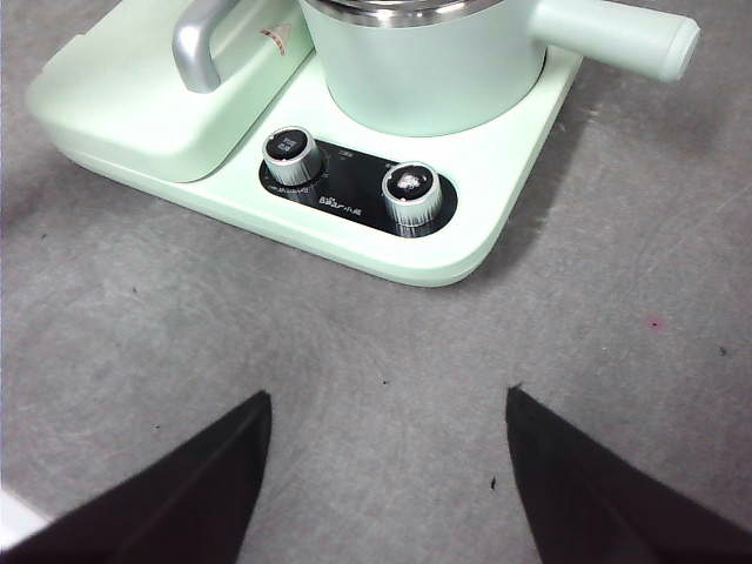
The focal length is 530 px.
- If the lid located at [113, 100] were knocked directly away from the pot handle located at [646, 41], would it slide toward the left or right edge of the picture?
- left
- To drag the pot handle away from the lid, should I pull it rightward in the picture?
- yes
